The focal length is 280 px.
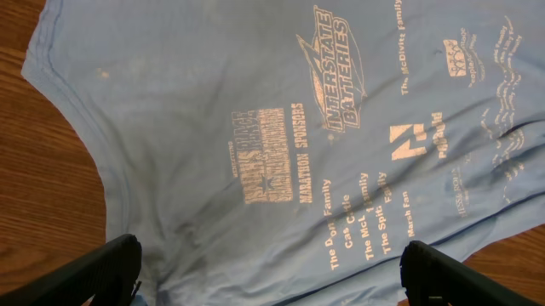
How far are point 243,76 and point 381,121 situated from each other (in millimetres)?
144

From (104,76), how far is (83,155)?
0.07m

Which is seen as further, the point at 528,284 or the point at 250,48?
the point at 528,284

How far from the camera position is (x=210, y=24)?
24.9 cm

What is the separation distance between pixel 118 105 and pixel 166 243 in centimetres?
13.1

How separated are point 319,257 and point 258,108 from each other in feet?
0.52

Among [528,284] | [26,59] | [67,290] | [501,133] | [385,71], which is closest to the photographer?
[67,290]

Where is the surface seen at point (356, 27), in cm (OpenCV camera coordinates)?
(8.2, -12.6, 27.4)

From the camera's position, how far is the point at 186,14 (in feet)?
0.80

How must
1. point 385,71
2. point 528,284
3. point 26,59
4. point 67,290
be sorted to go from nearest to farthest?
point 67,290, point 26,59, point 385,71, point 528,284

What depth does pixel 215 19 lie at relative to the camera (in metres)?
0.25

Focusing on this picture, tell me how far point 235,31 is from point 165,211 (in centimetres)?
17.8

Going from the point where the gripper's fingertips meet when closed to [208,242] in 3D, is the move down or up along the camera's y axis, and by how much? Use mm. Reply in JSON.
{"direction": "down", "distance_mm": 51}

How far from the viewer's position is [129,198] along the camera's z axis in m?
0.25

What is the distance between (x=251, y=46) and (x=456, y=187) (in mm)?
263

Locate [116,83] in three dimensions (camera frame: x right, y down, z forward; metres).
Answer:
(-0.137, -0.061, 0.238)

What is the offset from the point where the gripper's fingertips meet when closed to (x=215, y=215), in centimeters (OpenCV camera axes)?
(-5.5, 2.5, 16.7)

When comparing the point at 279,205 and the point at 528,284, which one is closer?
the point at 279,205

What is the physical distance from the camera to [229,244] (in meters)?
0.27

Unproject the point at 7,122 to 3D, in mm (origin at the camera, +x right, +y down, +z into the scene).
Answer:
(-220, -26, 225)

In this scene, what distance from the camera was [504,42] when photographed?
12.02 inches

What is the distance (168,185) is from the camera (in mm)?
253

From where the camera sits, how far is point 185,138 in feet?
0.83

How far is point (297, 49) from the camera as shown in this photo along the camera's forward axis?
26.5cm

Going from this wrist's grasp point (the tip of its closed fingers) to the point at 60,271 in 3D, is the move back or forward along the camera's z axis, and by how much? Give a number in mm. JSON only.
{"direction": "back", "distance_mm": 29}

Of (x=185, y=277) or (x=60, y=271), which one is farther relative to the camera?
(x=185, y=277)

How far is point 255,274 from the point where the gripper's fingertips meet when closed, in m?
0.19
